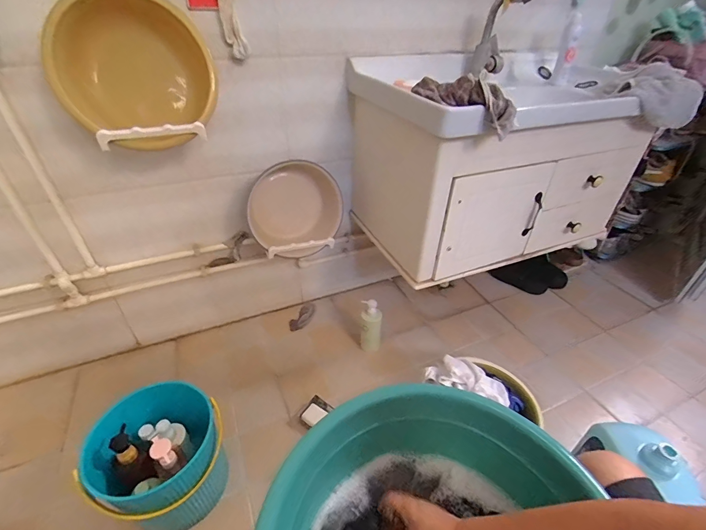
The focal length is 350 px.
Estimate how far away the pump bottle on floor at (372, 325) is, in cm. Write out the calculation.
Opposite edges: (371, 299), (370, 351)
Actual size ≈ 18.2 cm
Size in pixels = √((371 − 370)² + (351 − 299)²) = 52 px
Depth = focal length × actual size / size in pixels = 350 × 18.2 / 52 = 122.5 cm
